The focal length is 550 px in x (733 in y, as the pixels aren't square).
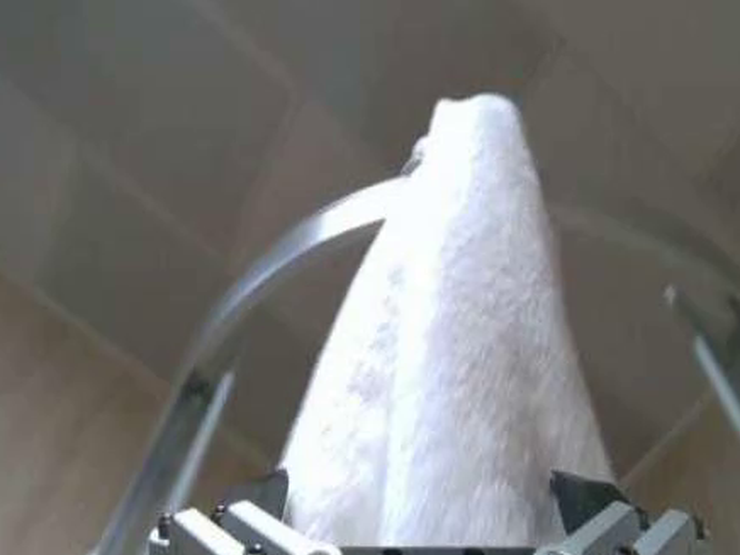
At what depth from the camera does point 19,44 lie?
0.963 meters

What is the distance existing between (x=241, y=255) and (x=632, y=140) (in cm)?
70.3

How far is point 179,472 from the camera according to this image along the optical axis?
1.808ft

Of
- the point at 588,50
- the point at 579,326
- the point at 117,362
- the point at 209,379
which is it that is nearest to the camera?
the point at 209,379

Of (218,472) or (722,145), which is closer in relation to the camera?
(722,145)

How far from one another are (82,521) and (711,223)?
114.0 centimetres

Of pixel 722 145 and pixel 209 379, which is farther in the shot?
pixel 722 145

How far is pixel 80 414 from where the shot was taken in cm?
104.1

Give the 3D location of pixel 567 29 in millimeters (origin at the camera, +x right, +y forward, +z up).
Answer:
(310, 859, 291)

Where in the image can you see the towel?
[455, 330]

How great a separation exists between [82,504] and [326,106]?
2.163 ft

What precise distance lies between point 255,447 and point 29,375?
439mm

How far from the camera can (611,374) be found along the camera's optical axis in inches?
41.57

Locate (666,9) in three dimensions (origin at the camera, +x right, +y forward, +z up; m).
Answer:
(0.455, 0.833, 0.308)

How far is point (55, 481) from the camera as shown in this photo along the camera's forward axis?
942mm

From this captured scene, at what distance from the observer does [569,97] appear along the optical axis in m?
0.892

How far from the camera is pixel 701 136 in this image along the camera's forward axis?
2.914 feet

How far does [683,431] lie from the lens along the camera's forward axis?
107.8 centimetres
